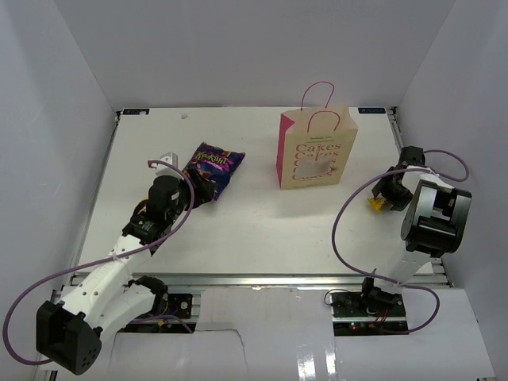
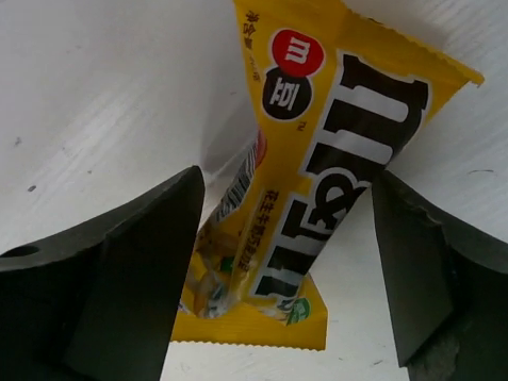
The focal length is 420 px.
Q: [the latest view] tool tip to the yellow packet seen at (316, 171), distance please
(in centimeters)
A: 4.5 cm
